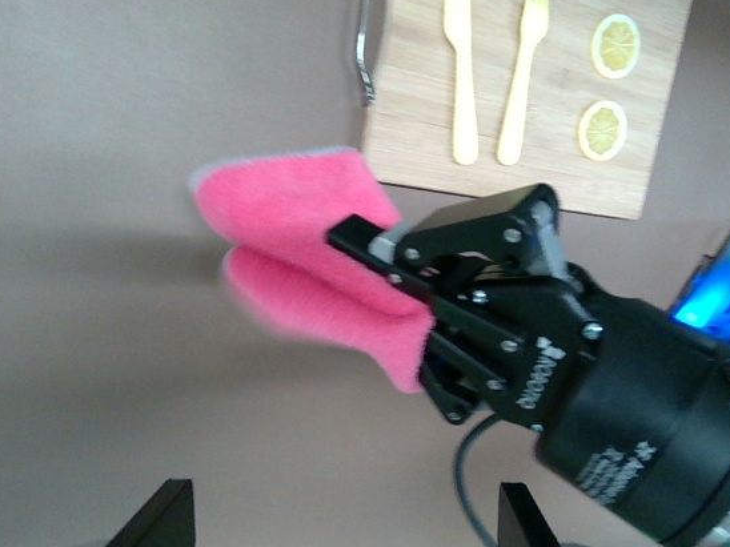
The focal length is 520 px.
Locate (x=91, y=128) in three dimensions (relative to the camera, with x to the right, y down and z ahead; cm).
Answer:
(-19.2, -10.2, 37.1)

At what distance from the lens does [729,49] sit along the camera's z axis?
0.58 metres

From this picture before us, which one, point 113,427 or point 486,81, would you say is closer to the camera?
point 113,427

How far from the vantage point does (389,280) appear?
0.720ft

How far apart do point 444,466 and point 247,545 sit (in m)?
0.22

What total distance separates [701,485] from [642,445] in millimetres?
22

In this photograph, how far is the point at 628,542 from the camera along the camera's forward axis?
73.2cm

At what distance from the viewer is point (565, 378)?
19.3cm

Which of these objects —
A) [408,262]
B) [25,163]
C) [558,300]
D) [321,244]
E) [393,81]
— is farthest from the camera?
[393,81]

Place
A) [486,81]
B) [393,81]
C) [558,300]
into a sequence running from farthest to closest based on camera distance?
[486,81] → [393,81] → [558,300]

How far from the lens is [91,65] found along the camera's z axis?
1.192ft

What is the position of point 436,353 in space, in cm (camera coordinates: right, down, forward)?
(3.1, 3.5, 22.5)

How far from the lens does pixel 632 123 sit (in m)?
0.55

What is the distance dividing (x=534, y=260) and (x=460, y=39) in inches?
12.77

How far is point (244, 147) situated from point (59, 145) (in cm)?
12.7

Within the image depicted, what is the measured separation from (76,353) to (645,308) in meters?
0.39

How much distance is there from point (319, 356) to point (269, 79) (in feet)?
0.79

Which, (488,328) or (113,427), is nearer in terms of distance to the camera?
(488,328)

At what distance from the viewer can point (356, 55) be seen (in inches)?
16.92

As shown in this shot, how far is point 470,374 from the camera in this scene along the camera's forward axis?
0.21m

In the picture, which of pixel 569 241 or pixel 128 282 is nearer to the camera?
pixel 128 282

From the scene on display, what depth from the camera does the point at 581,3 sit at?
49.1 cm

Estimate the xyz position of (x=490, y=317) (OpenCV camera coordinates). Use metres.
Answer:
(0.050, 0.017, 0.202)
